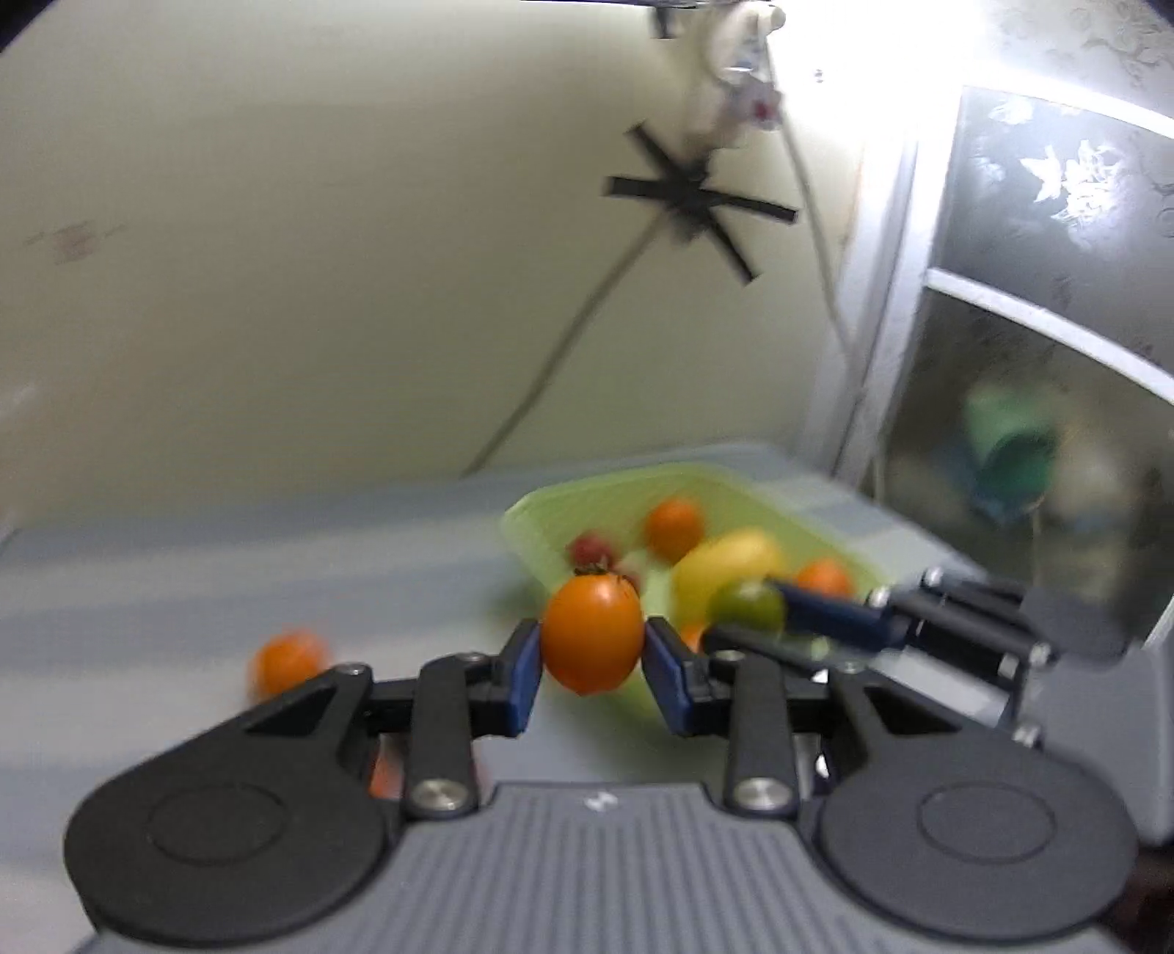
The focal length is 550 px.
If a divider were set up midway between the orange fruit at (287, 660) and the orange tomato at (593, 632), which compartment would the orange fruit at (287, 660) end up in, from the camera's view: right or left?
left

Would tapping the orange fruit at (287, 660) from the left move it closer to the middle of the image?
yes

